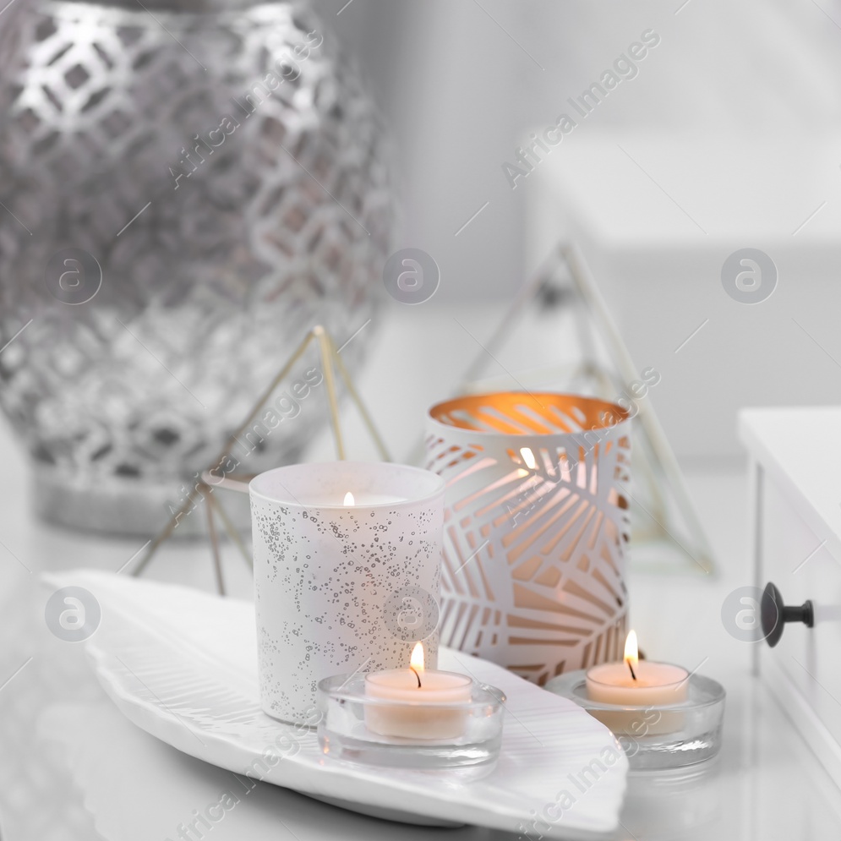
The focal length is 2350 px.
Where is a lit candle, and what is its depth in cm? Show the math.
Location: (636, 688)
Opposite edges: (585, 685), (688, 694)
Size in the image = sqrt((688 - 585)**2 + (694 - 685)**2) = 103 px
Physical size ~ 3.8 cm
Depth = focal length * physical size / size in the image = 2350 * 3.8 / 103 = 86.7 cm
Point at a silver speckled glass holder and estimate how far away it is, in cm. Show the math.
Location: (341, 575)
Opposite edges: (293, 721), (379, 464)
Size in the image = sqrt((379 - 293)**2 + (721 - 464)**2) = 271 px
Physical size ~ 9.7 cm
Depth = focal length * physical size / size in the image = 2350 * 9.7 / 271 = 84.1 cm
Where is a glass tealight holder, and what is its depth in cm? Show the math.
Location: (409, 728)
Opposite edges: (319, 718), (499, 737)
Size in the image = sqrt((499 - 319)**2 + (737 - 718)**2) = 181 px
Physical size ~ 6.3 cm
Depth = focal length * physical size / size in the image = 2350 * 6.3 / 181 = 81.8 cm
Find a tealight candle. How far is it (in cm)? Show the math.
Location: (416, 701)
Opposite edges: (368, 703), (469, 701)
Size in the image = sqrt((469 - 368)**2 + (703 - 701)**2) = 101 px
Physical size ~ 3.5 cm
Depth = focal length * physical size / size in the image = 2350 * 3.5 / 101 = 81.4 cm
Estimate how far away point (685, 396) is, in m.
1.308
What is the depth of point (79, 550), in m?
1.155
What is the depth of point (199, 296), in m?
1.113
